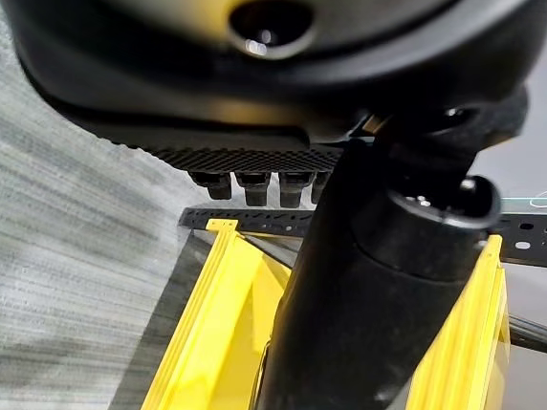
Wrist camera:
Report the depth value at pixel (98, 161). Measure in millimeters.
Looks like 550 mm.

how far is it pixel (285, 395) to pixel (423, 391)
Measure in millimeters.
Best guess: 245 mm.

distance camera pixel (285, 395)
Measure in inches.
Around 3.1 in.

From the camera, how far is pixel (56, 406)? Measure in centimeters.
Somewhere near 50.7 cm.

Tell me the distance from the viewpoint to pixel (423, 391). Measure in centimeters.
Roughly 24.9 cm from the viewpoint.

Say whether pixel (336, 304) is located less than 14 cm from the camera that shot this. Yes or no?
yes

